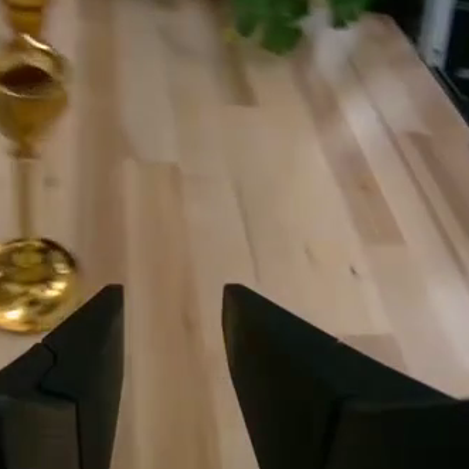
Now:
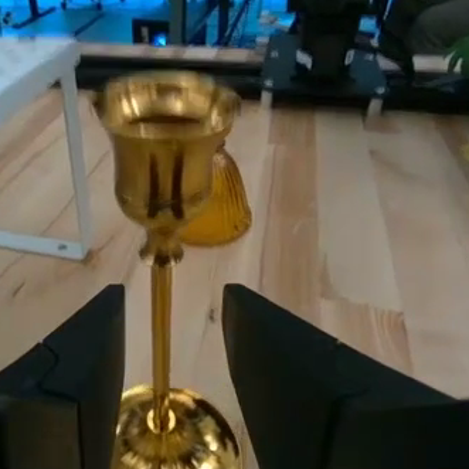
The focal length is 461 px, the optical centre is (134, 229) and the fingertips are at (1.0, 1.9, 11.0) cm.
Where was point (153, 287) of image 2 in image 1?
[17, 176]
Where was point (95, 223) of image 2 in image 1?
out of view
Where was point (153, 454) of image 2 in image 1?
[24, 279]
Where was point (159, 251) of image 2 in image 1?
[29, 157]
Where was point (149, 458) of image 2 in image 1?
[22, 282]
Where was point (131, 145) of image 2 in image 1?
[1, 97]
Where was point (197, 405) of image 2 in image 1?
[47, 245]
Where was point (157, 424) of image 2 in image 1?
[25, 261]
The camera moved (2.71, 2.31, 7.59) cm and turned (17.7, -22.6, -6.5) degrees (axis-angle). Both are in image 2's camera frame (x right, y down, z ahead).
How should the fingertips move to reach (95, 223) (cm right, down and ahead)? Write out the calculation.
Match in image 1: out of view, so can't triangulate
Depth by eye ≈ 35.5 cm
Right of the camera = (x − centre x) × depth ÷ focal length = (95 − 134) × 35.5 ÷ 461 = -3.0 cm
Down from the camera = (y − centre y) × depth ÷ focal length = (223 − 229) × 35.5 ÷ 461 = -0.5 cm
From the fingertips = (right, down, depth) − fingertips = (-3.0, -0.5, 35.5) − (1.0, 1.9, 11.0) = (-4.0, -2.4, 24.5) cm
Between the fingers? no
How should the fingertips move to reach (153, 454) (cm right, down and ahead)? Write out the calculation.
Match in image 1: (24, 279)
Lens distortion: small
Corrected for the turn = (24, 279) rotated by (-17.7, 22.6, 6.5) degrees = (194, 429)
Parallax in x = 194 − 153 = 41 px
Pixels from centre = 194 − 134 = 60 px
Depth = (focal length × move right − pixels from centre × move ahead) ÷ parallax = (461 × 2.71 − 60 × 7.59) ÷ 41 = (1249.31 − 455.4) ÷ 41 = 793.91 ÷ 41 = 19.4 cm
Right of the camera = (x − centre x) × depth ÷ focal length = (153 − 134) × 19.4 ÷ 461 = 0.8 cm
Down from the camera = (y − centre y) × depth ÷ focal length = (454 − 229) × 19.4 ÷ 461 = 9.5 cm
From the fingertips = (right, down, depth) − fingertips = (0.8, 9.5, 19.4) − (1.0, 1.9, 11.0) = (-0.2, 7.6, 8.4) cm
Between the fingers? no
